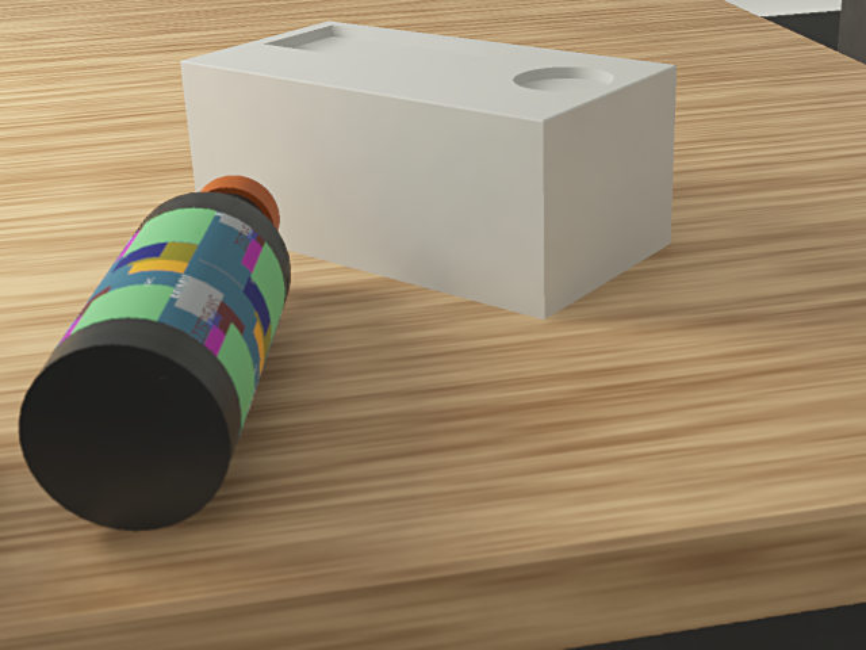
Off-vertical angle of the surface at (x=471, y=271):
0 degrees
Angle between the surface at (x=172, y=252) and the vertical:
85 degrees
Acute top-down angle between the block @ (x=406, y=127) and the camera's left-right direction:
39 degrees
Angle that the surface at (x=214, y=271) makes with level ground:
34 degrees
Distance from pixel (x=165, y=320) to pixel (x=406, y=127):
0.146m
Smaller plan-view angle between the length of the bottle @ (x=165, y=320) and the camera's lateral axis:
88 degrees
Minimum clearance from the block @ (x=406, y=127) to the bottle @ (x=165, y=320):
0.024m
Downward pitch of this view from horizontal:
24 degrees
